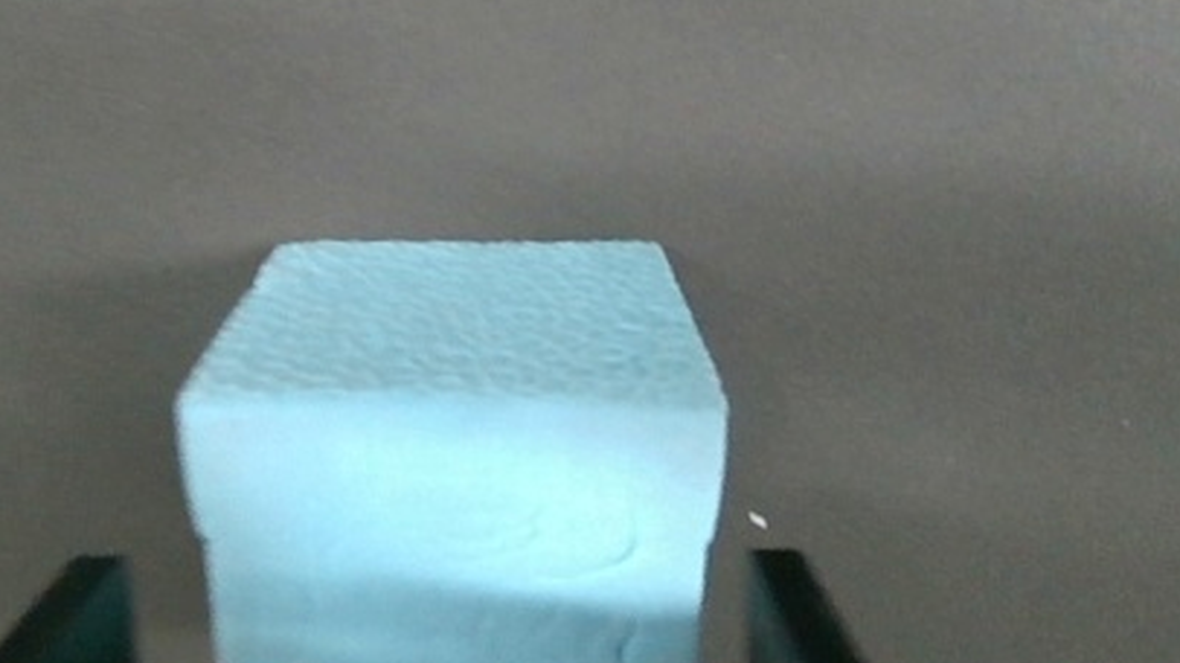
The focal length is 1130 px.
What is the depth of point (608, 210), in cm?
17.3
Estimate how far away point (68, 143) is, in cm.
17.1
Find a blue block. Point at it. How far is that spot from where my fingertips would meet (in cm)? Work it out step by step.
Where the fingertips would meet: at (444, 633), depth ≈ 16.4 cm
Blue block: at (451, 542), depth ≈ 12.5 cm
Ahead = object depth - fingertip depth = 12.5 - 16.4 = -3.9 cm
Right of the fingertips ≈ 0.3 cm
Down from the fingertips ≈ -2.5 cm
Straight-line distance = sqrt(ahead^2 + right^2 + down^2) = sqrt((-3.9)^2 + 0.3^2 + (-2.5)^2) = 4.6 cm
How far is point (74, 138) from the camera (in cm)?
17.0
